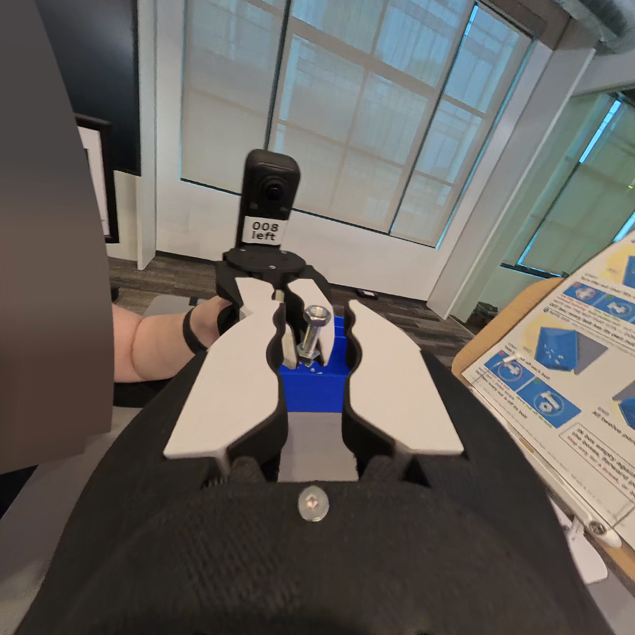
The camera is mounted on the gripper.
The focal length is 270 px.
Input: Tell me how much more distant the surface at (464, 156) is than the surface at (366, 68).
Output: 0.56 m
Input: how far away is the surface at (478, 5) from the camera in this shot
Output: 2.32 m
Input: What distance is the surface at (491, 435) from the camera at?
Output: 0.07 m
Input: does the surface at (584, 246) sit closer to the lens than the surface at (201, 12) does
Answer yes or no.
Output: no
Input: Checking: how far is the surface at (229, 101) from my camera right now?
Output: 2.27 m
Input: need distance the surface at (464, 156) to the surface at (584, 246)
Output: 2.65 m
